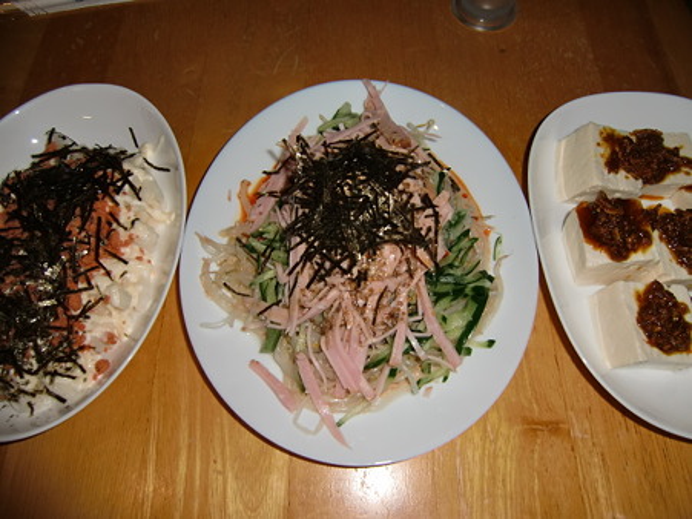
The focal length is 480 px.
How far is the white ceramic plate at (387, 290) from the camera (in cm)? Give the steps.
Opposite edges: (354, 79), (354, 466)
True span ≈ 26.9 cm
Span in pixels = 466 - 79 = 387 px
Distance from the camera = focal length * true span / span in pixels = 480 * 26.9 / 387 = 33.4 cm
